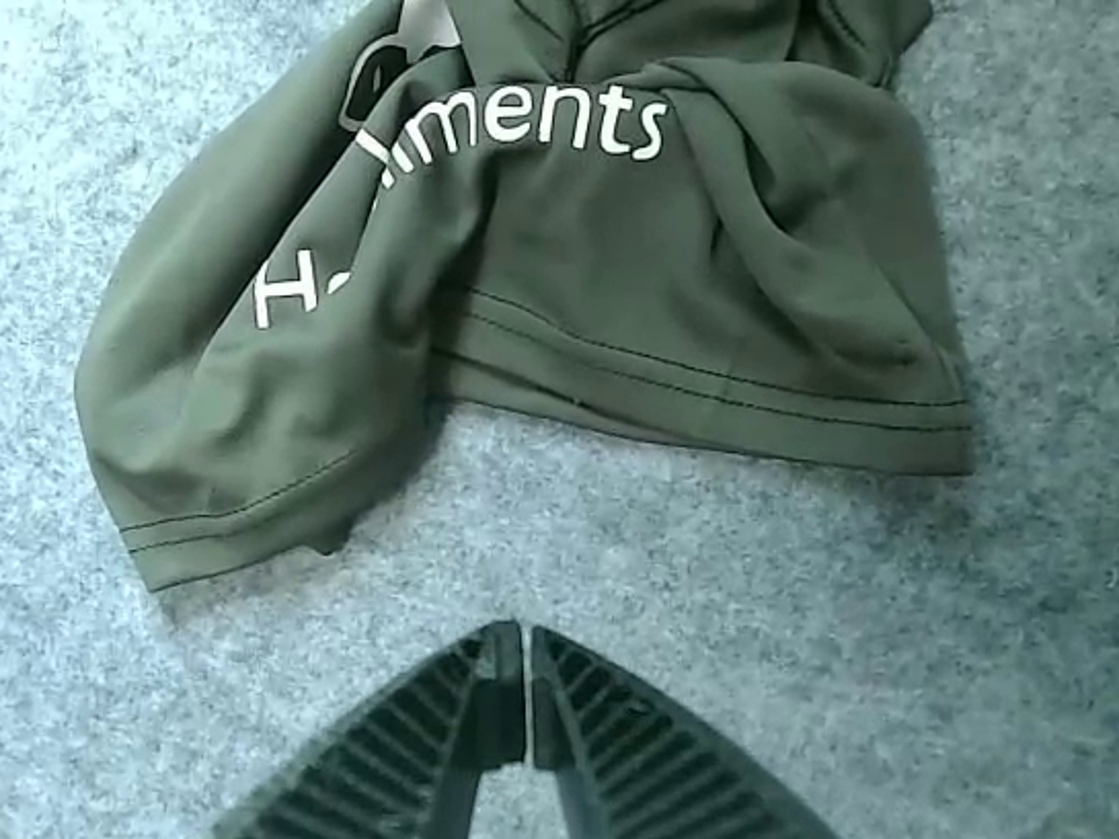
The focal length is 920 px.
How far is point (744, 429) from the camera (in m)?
0.241
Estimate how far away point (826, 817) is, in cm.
24.0
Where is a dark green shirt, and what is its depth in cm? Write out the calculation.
Pixel: (541, 269)
Edges: (94, 321), (933, 197)
Size in the image = √((933 − 94)² + (321 − 197)²) = 848 px
True size ≈ 22.3 cm
Depth = focal length × true size / size in the image = 920 × 22.3 / 848 = 24.2 cm
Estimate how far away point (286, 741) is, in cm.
26.2
